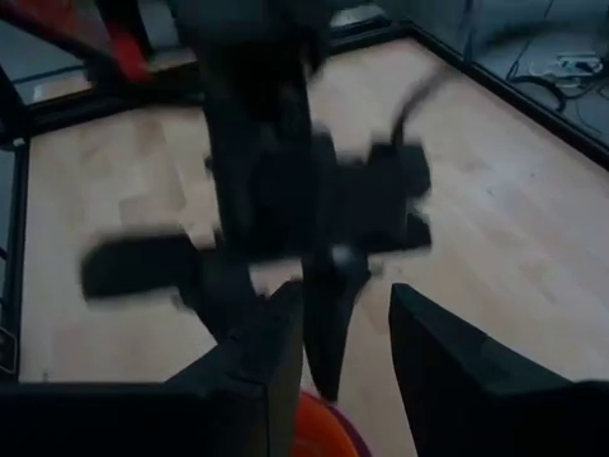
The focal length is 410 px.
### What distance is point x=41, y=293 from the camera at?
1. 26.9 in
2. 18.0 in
2

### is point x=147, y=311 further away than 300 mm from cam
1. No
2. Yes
2

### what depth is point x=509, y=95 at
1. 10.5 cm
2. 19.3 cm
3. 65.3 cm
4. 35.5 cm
3

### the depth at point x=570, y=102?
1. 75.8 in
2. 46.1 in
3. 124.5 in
1

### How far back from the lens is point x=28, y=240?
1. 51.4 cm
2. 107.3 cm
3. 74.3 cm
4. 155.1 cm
1

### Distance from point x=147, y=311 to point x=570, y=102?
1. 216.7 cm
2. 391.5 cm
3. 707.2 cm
1

